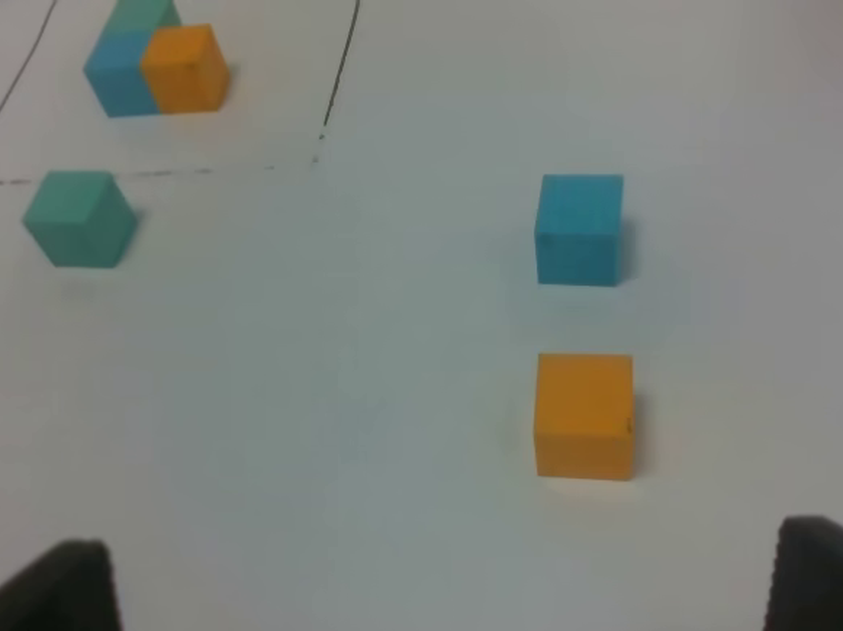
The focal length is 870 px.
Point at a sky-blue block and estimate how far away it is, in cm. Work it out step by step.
Location: (579, 228)
Edges: (577, 285), (580, 175)
Size in pixels = √((580 − 577)² + (285 − 175)²) = 110 px
Physical size ≈ 5.3 cm
Depth = focal length × physical size / size in pixels = 870 × 5.3 / 110 = 41.9 cm
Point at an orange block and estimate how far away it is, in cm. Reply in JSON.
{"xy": [585, 415], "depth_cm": 35.2}
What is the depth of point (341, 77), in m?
0.559
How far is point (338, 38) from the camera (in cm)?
58.1
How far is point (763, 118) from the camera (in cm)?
47.9
